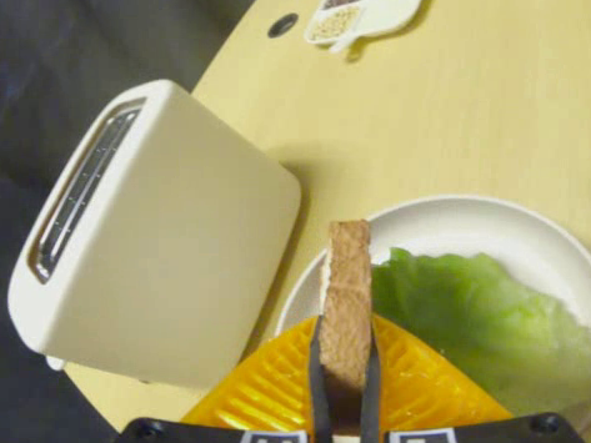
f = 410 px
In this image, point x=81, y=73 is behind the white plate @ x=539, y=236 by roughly 43.4 cm.
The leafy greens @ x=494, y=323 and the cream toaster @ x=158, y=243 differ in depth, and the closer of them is the leafy greens.
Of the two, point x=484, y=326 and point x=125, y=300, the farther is point x=125, y=300.
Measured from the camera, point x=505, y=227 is 21.9 cm away.
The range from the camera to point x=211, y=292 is 27.7 cm.
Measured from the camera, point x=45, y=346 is 19.5 cm away.
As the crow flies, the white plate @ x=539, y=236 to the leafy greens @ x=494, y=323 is 6.3 cm.
